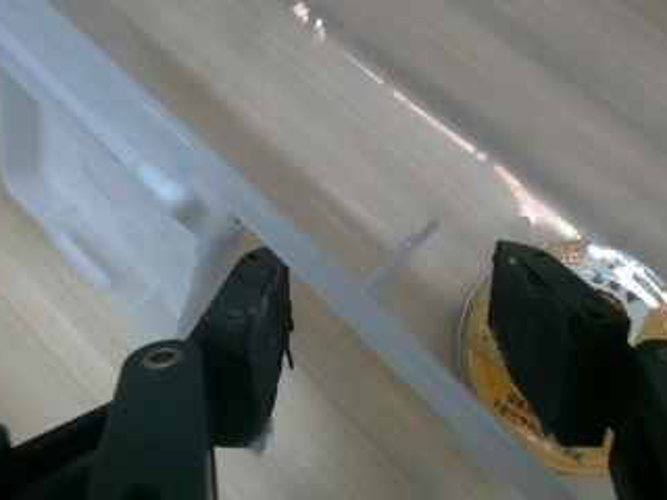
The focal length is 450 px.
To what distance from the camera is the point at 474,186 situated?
0.565 ft

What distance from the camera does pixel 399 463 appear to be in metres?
0.153

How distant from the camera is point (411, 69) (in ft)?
0.604

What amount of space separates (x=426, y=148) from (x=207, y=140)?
86 mm

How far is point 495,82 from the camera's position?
7.14 inches

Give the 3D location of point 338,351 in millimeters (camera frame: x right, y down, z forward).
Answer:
(2, 36, 162)

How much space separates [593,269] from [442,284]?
0.174 ft

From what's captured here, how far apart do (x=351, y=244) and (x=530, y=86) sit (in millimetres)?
98

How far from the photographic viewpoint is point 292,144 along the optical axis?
0.179 meters

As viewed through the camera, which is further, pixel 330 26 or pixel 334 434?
pixel 330 26

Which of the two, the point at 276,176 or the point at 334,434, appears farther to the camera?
the point at 276,176

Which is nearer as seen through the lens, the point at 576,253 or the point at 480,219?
the point at 576,253

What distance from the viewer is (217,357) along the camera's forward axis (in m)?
0.071

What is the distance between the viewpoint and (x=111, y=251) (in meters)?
0.172

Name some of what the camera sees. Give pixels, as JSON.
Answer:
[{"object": "round gold tin", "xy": [513, 403]}]

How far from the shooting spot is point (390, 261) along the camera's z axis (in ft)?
0.550

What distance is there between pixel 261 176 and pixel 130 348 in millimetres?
79

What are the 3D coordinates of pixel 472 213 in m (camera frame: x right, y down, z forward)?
(0.053, -0.014, 0.170)
